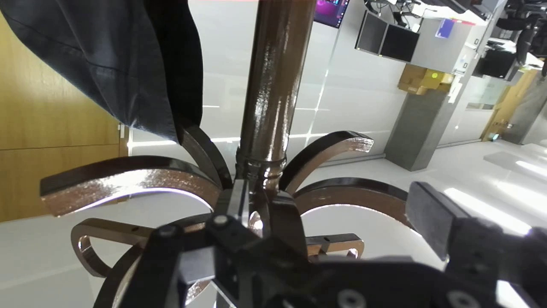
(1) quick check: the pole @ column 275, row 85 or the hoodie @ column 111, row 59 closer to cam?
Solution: The pole.
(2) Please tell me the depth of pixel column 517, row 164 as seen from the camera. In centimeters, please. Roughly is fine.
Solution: 531 centimeters.
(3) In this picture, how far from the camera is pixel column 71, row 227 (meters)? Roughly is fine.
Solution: 1.98 meters.
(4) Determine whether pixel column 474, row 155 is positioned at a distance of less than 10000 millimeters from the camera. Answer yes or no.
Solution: Yes.
